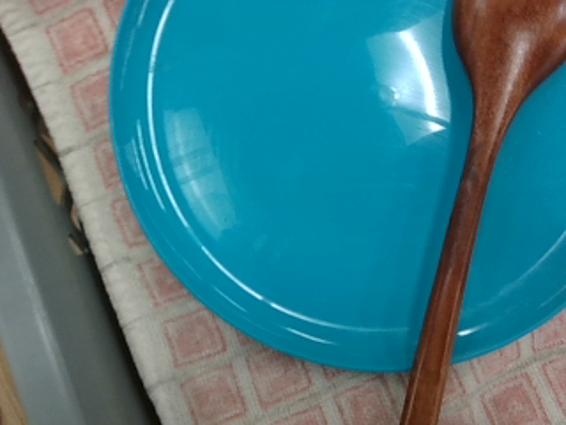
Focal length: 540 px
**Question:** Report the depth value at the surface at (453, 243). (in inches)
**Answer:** 6.5 inches

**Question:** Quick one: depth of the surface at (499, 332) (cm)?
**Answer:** 17.2 centimeters

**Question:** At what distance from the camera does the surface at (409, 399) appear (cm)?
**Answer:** 16.4 centimeters

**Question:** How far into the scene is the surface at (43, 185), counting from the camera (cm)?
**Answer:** 18.1 centimeters

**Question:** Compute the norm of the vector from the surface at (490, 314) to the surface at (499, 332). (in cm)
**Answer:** 0.6 centimeters

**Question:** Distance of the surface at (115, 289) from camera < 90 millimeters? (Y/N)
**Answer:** N

